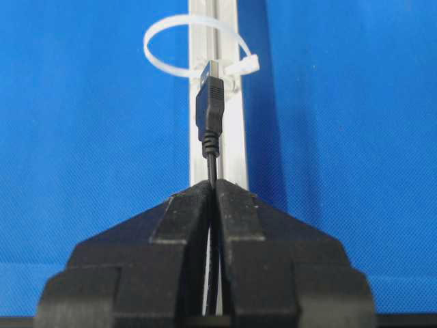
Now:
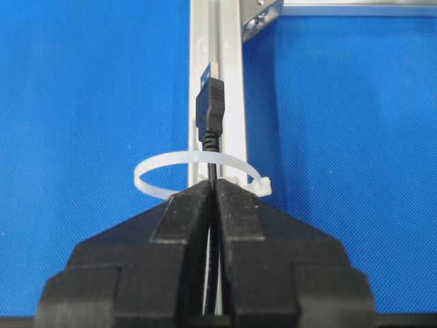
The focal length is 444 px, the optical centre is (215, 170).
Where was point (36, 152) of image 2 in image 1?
[59, 57]
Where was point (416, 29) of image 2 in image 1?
out of view
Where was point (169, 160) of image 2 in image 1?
[173, 20]
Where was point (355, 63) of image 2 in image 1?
out of view
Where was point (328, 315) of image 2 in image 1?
on the gripper
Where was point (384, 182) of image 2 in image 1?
[360, 73]
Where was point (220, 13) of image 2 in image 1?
out of view
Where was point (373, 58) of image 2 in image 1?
out of view
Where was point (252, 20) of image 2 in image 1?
out of view
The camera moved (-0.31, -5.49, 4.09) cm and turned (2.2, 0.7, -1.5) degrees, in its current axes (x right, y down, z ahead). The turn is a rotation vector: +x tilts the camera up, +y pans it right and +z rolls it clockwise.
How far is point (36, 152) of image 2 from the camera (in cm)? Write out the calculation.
Match in image 1: (59, 57)
Lens distortion: small
With the camera's turn undone = (59, 57) rotated by (-2.2, -0.7, 1.5) degrees = (57, 70)
Disparity in y = 70 - 152 = -82 px
Pixels from centre = 70 - 170 = -100 px
Depth = (focal length · move down - pixels from centre · move ahead) / disparity = (444 · (-5.49) - (-100) · 4.09) / (-82) = (-2437.56 - (-409)) / (-82) = -2028.56 / (-82) = 24.7 cm
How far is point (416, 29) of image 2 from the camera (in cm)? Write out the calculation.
Match in image 1: out of view, so can't triangulate
Depth ≈ 28.2 cm
